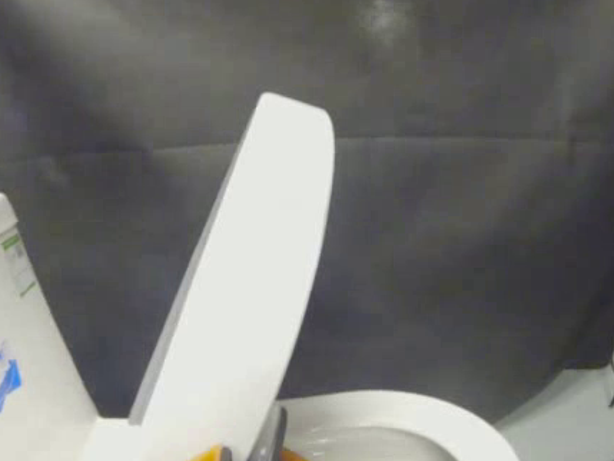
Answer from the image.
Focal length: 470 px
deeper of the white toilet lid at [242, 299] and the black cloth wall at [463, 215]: The black cloth wall
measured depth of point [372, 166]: 68.6 centimeters
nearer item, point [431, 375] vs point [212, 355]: Point [212, 355]
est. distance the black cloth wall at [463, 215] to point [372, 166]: 17.1 centimeters
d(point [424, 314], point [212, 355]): 68.4 centimeters
